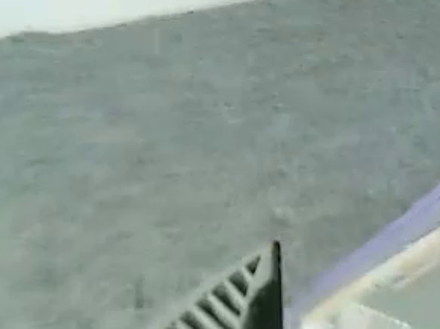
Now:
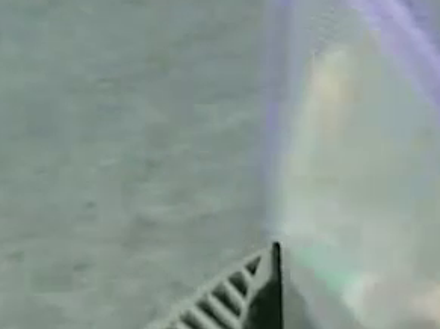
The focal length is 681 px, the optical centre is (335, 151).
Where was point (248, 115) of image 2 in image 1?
[362, 139]
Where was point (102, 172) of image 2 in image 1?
[240, 176]
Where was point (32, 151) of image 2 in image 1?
[186, 154]
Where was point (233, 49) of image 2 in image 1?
[352, 82]
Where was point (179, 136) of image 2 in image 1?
[303, 152]
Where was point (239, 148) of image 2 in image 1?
[352, 166]
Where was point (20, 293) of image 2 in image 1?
[173, 265]
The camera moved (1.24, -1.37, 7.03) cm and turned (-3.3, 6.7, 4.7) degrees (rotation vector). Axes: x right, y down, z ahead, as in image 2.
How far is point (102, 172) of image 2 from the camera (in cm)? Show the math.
Same point in image 1: (240, 176)
Lens distortion: small
With the camera's turn undone = (240, 176) rotated by (3.3, -6.7, -4.7) degrees = (158, 148)
Disparity in x = 158 − 102 = 56 px
Pixels from centre = 158 − 335 = -177 px
Depth = (focal length × move right − pixels from centre × move ahead) / disparity = (681 × 1.24 − (-177) × 7.03) / 56 = (844.44 − (-1244.31)) / 56 = 2088.75 / 56 = 37.3 cm
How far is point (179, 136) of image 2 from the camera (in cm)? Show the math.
Same point in image 1: (303, 152)
Lens distortion: small
With the camera's turn undone = (303, 152) rotated by (3.3, -6.7, -4.7) degrees = (221, 118)
Disparity in x = 221 − 179 = 42 px
Pixels from centre = 221 − 335 = -114 px
Depth = (focal length × move right − pixels from centre × move ahead) / disparity = (681 × 1.24 − (-114) × 7.03) / 42 = (844.44 − (-801.42)) / 42 = 1645.86 / 42 = 39.2 cm
